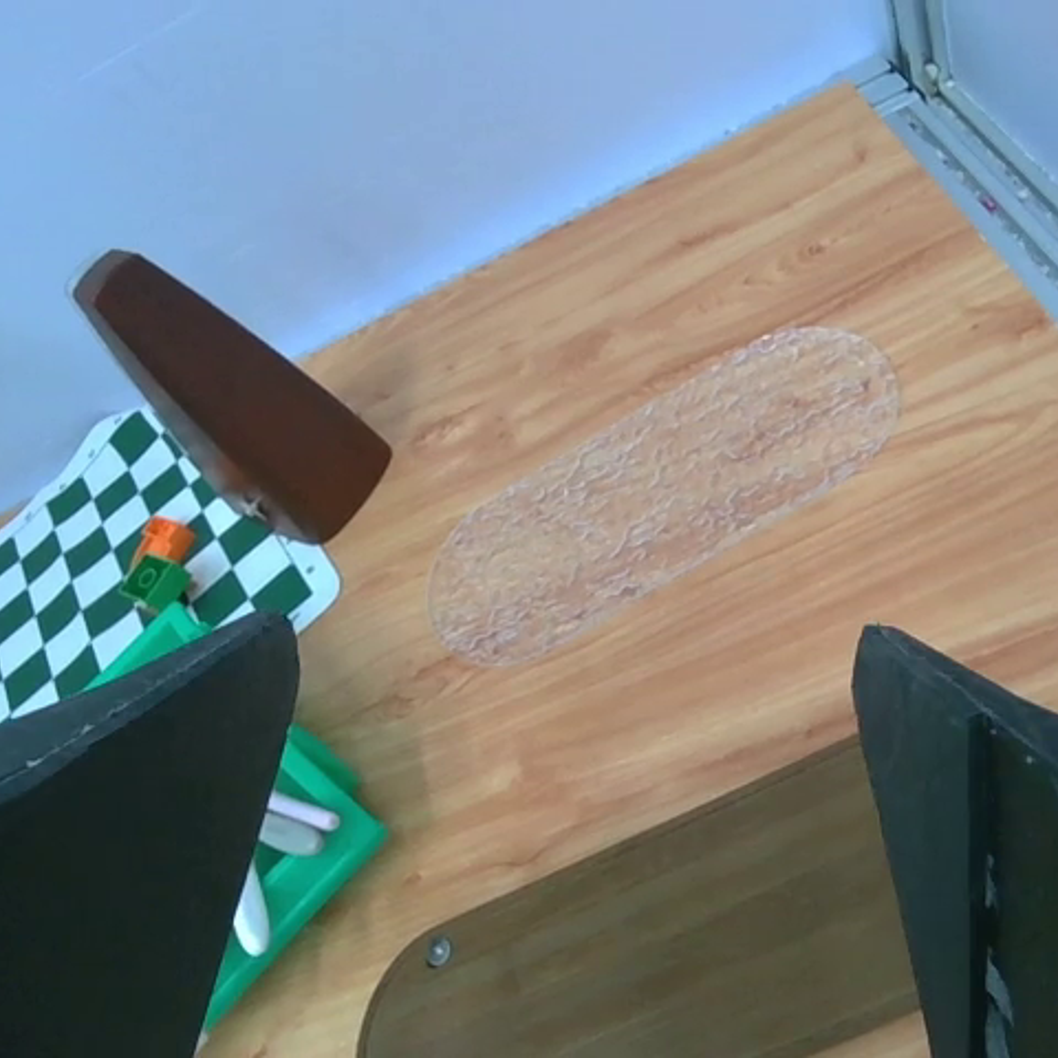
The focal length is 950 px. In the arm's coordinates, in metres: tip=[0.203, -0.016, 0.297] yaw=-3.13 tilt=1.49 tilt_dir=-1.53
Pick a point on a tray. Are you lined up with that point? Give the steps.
Tray: at (675, 904)
Going straight down, the gripper lands at: (858, 954)
Offset right in the image ≈ -0.071 m
Offset up in the image ≈ 0.023 m
Image right, in the arm's axes = (cos(yaw), sin(yaw)) = (cos(-3.13), sin(-3.13)) = (-1.000, -0.012)
Image up, in the arm's axes = (-sin(yaw), cos(yaw)) = (0.012, -1.000)
Move = offset right · image right + offset up · image up = -0.071 · (-1.000, -0.012) + 0.023 · (0.012, -1.000) = (0.071, -0.022) m
New position = tip + move = (0.203, -0.016) + (0.071, -0.022) = (0.274, -0.038) m
Length of the move = √(0.071² + (-0.022)²) = 0.074 m
Lined up (within 0.02 m)? 0.074 ≥ 0.02, so no
